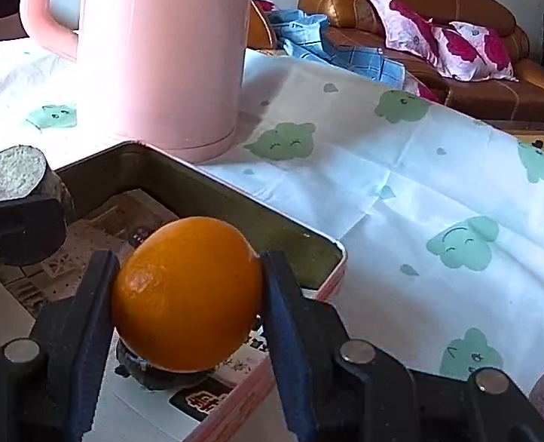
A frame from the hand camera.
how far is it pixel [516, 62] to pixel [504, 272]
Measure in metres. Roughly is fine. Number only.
3.40
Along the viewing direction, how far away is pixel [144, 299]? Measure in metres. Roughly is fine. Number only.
0.10
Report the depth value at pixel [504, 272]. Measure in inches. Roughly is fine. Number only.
12
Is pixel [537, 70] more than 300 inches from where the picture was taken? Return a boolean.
false
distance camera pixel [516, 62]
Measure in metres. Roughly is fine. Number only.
3.01
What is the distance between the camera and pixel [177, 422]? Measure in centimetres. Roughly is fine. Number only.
18
